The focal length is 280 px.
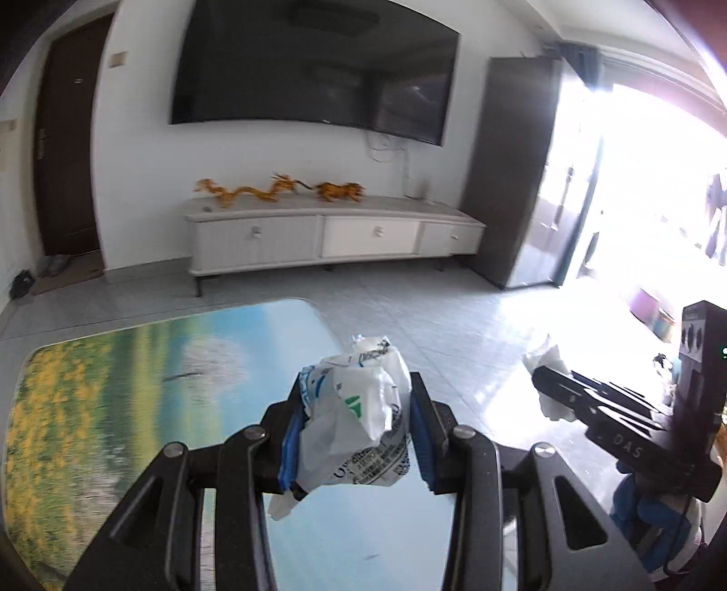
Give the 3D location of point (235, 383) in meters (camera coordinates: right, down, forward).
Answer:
(-0.153, 0.094, 0.312)

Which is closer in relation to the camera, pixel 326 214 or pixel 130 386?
pixel 130 386

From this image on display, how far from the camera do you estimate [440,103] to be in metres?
1.339

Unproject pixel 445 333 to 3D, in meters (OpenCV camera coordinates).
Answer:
(0.400, 0.124, 1.263)

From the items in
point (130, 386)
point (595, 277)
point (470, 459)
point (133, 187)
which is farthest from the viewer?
point (595, 277)

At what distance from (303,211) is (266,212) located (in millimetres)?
172

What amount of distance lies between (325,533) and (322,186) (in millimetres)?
1424

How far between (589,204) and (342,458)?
2746 millimetres

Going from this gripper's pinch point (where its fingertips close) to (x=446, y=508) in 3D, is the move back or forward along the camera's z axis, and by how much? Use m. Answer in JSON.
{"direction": "forward", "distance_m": 0.085}

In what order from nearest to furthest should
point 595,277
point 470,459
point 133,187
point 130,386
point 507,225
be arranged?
point 470,459 < point 130,386 < point 133,187 < point 507,225 < point 595,277

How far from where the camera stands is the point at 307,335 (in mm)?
408

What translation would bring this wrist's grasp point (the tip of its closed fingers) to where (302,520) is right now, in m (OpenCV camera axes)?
(-0.051, 0.158, 0.063)

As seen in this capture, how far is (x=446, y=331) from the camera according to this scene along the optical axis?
128.1cm

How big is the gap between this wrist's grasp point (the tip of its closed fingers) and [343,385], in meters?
0.044

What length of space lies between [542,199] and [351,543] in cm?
193.1

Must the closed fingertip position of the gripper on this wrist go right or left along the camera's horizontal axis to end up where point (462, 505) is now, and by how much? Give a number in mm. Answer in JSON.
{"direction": "right", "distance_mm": 24}

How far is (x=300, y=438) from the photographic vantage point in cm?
8.3

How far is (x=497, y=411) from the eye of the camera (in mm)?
898

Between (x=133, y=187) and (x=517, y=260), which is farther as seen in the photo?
(x=517, y=260)

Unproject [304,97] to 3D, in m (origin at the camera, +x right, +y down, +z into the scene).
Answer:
(-0.268, -1.017, 1.065)

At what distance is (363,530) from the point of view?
0.194m

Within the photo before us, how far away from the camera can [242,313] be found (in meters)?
0.422

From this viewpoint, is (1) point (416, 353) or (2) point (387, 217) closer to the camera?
(1) point (416, 353)

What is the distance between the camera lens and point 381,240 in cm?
149.6

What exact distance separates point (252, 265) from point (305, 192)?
47.9 cm

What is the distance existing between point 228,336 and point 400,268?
1.506 metres

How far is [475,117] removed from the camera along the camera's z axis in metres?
1.573
